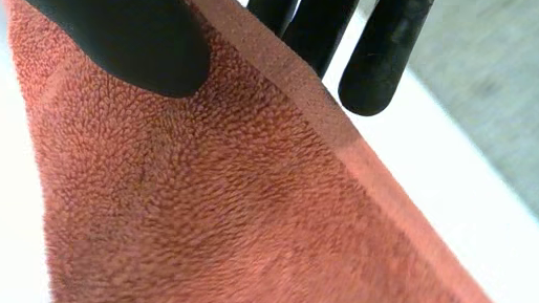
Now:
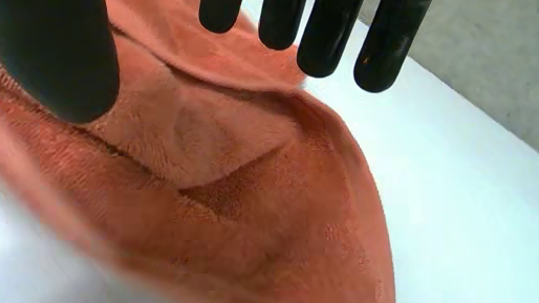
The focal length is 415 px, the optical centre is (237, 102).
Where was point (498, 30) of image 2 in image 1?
out of view
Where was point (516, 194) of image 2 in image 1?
[525, 301]
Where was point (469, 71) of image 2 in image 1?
[519, 166]
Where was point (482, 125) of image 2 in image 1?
[518, 221]
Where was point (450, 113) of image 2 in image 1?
[487, 206]
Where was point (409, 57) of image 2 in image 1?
[465, 137]
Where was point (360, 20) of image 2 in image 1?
[427, 91]
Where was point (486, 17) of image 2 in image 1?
out of view
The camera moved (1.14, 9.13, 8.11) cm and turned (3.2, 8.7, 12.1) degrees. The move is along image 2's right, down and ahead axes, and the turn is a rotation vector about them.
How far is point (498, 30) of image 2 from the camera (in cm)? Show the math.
Match in image 1: out of view, so can't triangulate
Depth by eye ≈ 53.0 cm
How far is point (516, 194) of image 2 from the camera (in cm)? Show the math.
Match in image 1: (525, 301)
Lens distortion: small
Without the rotation = (525, 301) rotated by (-3.2, -8.7, -12.1) degrees = (479, 255)
Disparity in y = 255 − 194 = 61 px
Pixels from centre = 255 − 102 = 153 px
Depth = (focal length × move down − pixels from centre × move ahead) ÷ disparity = (415 × 9.13 − 153 × 8.11) ÷ 61 = (3788.95 − 1240.83) ÷ 61 = 2548.12 ÷ 61 = 41.8 cm
